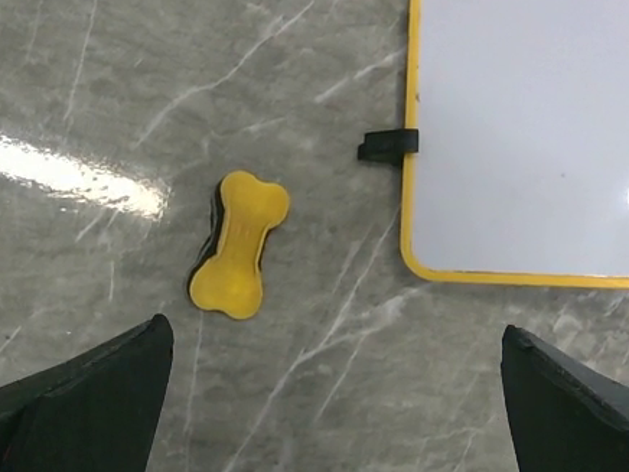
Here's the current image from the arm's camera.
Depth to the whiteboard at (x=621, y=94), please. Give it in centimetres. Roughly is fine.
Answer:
28 cm.
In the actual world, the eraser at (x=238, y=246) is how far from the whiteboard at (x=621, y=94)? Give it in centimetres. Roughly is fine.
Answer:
21 cm.
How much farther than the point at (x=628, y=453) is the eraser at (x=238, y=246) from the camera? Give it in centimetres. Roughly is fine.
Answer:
22 cm.
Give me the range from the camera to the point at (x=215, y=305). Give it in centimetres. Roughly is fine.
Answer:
29 cm.
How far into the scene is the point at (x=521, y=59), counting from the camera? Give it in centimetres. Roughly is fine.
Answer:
30 cm.
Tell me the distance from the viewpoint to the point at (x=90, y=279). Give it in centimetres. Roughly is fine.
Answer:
29 cm.
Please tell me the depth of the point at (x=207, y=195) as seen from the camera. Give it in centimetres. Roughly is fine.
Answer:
31 cm.
